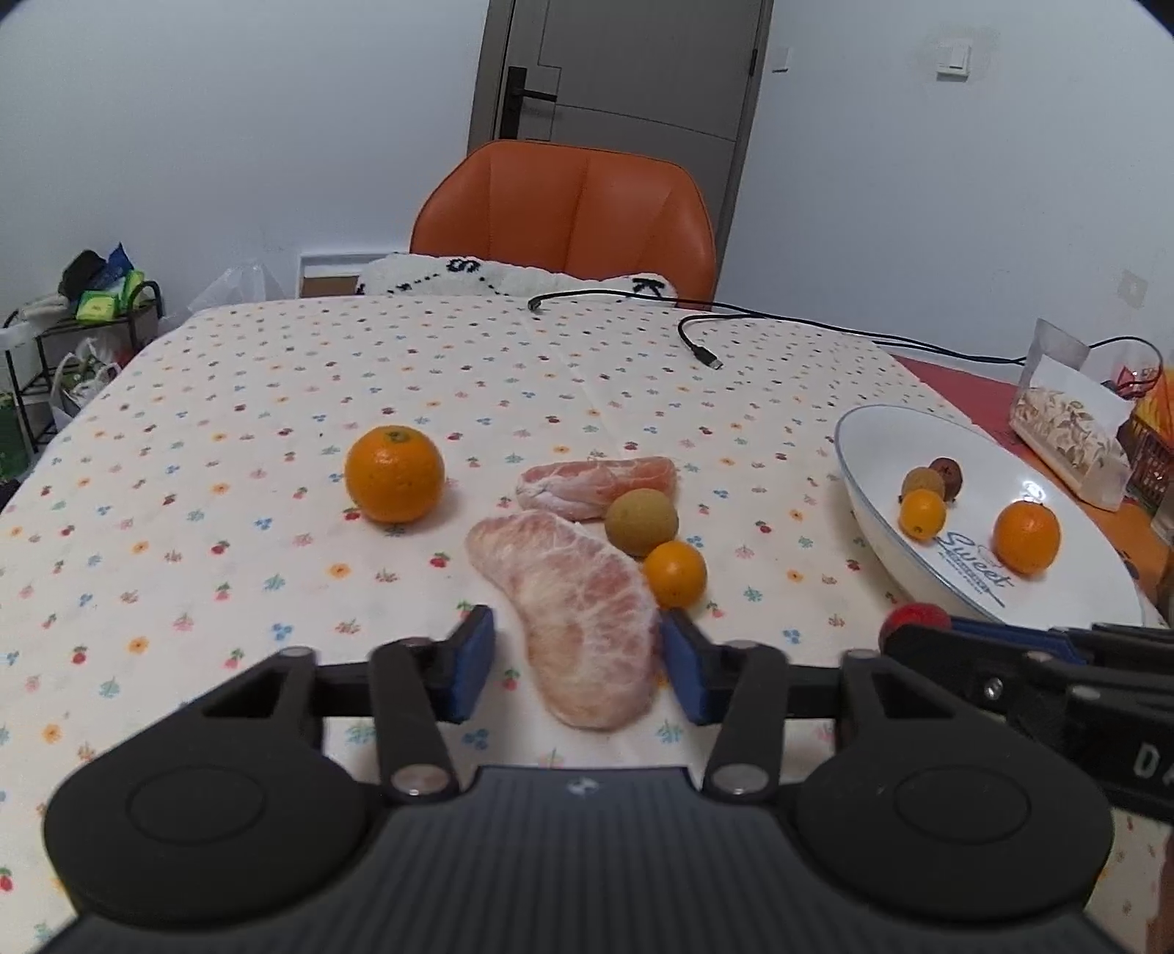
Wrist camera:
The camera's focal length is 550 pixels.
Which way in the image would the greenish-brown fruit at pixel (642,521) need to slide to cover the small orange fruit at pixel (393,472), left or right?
left
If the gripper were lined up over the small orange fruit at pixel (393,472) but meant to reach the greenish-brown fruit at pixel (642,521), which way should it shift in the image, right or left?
right
